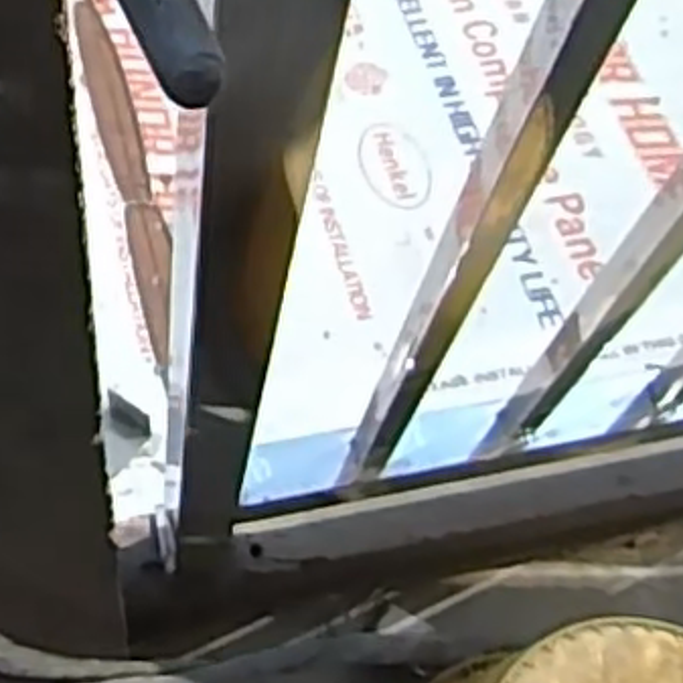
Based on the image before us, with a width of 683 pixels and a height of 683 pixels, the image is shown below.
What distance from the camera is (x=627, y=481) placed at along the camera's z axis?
1.204 meters

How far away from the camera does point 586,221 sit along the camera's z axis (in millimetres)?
1475

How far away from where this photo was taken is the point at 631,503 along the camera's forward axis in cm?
120.8

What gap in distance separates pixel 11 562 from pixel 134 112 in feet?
3.166

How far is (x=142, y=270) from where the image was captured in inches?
53.77

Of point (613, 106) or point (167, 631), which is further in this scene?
point (613, 106)

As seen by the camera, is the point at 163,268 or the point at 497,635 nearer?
the point at 497,635

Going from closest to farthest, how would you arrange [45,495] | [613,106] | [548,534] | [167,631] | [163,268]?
[45,495]
[167,631]
[548,534]
[163,268]
[613,106]

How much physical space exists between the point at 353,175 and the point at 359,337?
0.801 ft

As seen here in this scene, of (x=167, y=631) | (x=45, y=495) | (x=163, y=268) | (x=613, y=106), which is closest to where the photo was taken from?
(x=45, y=495)

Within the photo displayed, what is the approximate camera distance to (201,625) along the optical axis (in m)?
1.116

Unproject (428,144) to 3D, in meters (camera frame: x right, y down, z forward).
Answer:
(0.104, -0.240, 1.516)

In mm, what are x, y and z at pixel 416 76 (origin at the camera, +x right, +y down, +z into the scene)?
(94, -343, 1605)

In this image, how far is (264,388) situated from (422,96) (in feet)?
1.701

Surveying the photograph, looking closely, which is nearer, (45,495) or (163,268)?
(45,495)

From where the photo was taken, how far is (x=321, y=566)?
112.9 centimetres

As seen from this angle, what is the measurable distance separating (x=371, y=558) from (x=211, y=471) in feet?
0.568

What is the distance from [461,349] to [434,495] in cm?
23.5

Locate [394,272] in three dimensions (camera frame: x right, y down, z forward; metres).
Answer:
(0.059, -0.078, 1.409)

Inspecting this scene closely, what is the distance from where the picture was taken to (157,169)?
56.71 inches

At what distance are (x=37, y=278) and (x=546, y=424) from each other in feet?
2.262

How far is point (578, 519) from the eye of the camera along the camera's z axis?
1204 mm

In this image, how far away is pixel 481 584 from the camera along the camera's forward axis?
121.0 centimetres
